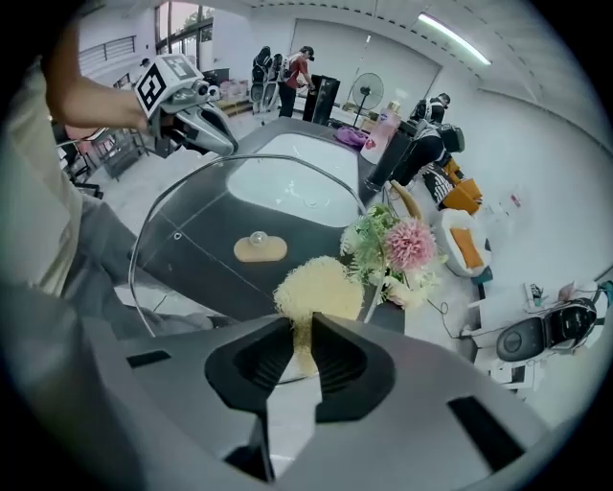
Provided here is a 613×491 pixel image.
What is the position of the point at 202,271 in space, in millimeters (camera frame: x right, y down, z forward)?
(-144, 40, 172)

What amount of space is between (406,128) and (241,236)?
395 millimetres

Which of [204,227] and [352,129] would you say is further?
[352,129]

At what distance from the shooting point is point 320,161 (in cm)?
40.0

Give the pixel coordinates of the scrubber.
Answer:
(319, 289)

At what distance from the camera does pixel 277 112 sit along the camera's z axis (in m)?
2.875

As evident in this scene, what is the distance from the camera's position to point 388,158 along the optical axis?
0.293 m

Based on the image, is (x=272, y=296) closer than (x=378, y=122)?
Yes

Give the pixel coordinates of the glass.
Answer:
(207, 240)

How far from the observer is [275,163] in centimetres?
34.3

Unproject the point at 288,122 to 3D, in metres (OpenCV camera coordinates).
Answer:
(-0.080, -0.540, 0.531)

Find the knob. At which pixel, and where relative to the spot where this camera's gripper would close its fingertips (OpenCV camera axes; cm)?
(258, 248), offset (-6.3, -4.5, 9.5)

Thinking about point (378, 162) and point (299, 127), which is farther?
point (299, 127)

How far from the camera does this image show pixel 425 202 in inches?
77.79

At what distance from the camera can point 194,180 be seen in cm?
24.9

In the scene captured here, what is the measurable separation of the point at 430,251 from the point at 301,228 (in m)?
0.190

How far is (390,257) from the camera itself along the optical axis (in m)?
0.175

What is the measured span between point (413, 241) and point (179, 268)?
31.4cm

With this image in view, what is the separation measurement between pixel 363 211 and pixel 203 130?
0.320 meters

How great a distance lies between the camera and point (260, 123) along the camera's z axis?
2348 millimetres
